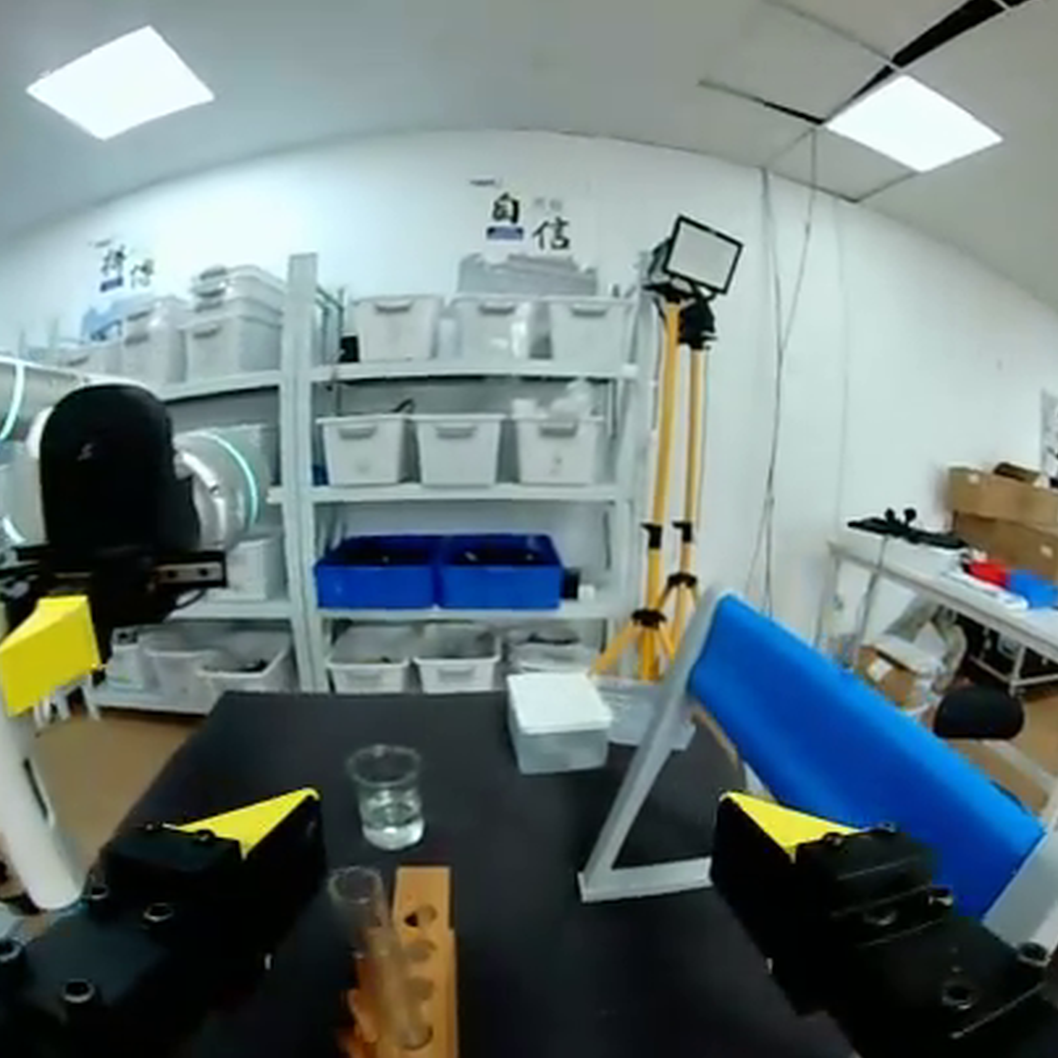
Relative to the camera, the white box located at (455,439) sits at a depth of 6 ft.
